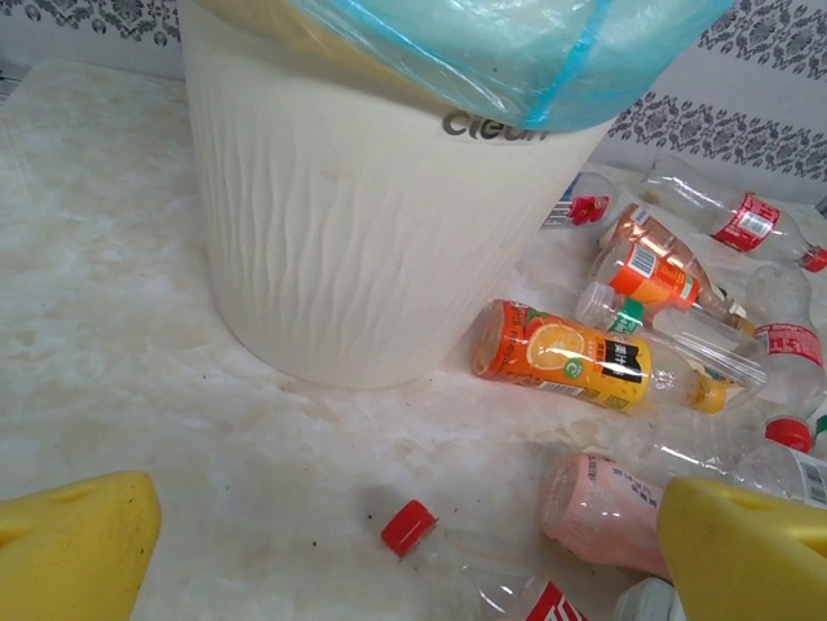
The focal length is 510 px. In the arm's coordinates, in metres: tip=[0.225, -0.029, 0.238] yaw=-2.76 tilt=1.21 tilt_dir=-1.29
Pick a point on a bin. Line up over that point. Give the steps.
Bin: pixel (362, 233)
Where the gripper would land: below the picture
Error right in the picture ≈ -0.006 m
Error up in the picture ≈ 0.157 m
Picture right, in the arm's axes = (cos(yaw), sin(yaw)) = (cos(-2.76), sin(-2.76)) = (-0.928, -0.372)
Picture up, in the arm's axes = (-sin(yaw), cos(yaw)) = (0.372, -0.928)
Move = error right × picture right + error up × picture up = -0.006 × (-0.928, -0.372) + 0.157 × (0.372, -0.928) = (0.064, -0.143) m
Target = tip + move = (0.225, -0.029) + (0.064, -0.143) = (0.289, -0.172) m
Distance to move = √(0.064² + (-0.143)²) = 0.157 m
Lined up before the move (within 0.02 m)? 0.157 ≥ 0.02, so no
